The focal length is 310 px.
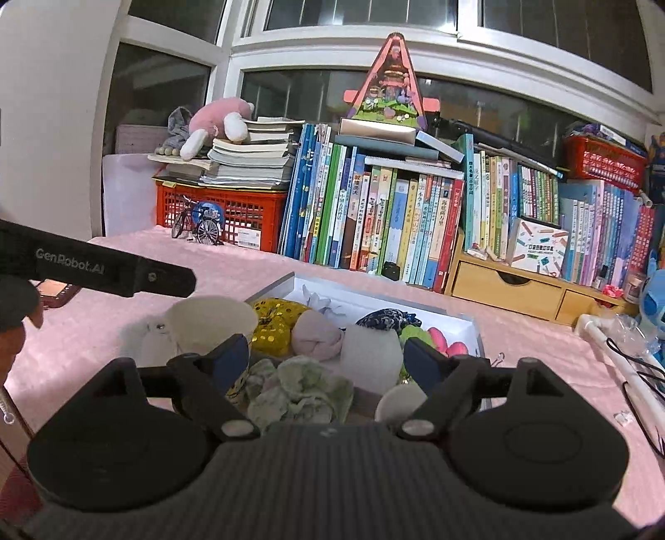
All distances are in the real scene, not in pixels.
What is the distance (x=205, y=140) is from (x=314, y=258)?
0.378 metres

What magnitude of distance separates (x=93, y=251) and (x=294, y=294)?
387 millimetres

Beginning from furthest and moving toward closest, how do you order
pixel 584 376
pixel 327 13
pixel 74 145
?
pixel 327 13
pixel 74 145
pixel 584 376

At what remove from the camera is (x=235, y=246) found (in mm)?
687

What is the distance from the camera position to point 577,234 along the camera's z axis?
483mm

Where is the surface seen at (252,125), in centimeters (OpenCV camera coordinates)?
(-17.4, -31.6, 64.3)

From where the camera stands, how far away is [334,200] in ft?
2.131

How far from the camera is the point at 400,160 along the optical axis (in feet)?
1.934

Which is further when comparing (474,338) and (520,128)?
(520,128)

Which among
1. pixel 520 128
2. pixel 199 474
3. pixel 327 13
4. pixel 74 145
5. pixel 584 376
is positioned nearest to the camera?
pixel 199 474

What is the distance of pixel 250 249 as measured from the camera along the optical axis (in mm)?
672

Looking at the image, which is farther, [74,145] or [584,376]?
[74,145]

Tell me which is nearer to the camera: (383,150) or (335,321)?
(335,321)

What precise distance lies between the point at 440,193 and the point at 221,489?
63.0 centimetres

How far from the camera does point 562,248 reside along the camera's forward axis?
19.58 inches

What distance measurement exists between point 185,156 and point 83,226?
0.294 meters

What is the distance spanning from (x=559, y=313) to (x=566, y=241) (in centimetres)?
15.0

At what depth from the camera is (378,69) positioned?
61.0cm

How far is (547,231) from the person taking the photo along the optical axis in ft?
1.651

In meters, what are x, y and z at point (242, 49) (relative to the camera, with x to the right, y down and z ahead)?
(-0.278, -0.695, 0.799)

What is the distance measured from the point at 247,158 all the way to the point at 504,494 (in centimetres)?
67.9

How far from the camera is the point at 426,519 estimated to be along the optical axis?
32mm

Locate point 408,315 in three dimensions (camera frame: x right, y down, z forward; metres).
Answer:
(0.099, 0.064, 0.376)
